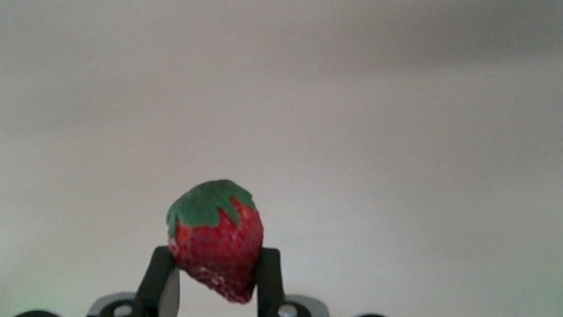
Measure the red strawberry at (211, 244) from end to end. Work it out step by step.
True span ≈ 3.2 cm
Edge pixels: (204, 283), (223, 180)
Span in pixels = √((223 − 204)² + (283 − 180)²) = 105 px
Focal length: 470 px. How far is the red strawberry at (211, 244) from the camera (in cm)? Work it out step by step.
Distance from the camera = focal length × true span / span in pixels = 470 × 3.2 / 105 = 14.3 cm
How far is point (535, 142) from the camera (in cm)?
41.4
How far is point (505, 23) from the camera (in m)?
0.365
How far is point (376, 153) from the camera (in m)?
0.443
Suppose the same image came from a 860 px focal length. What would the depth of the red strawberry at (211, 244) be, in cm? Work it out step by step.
Distance from the camera = focal length × true span / span in pixels = 860 × 3.2 / 105 = 26.2 cm
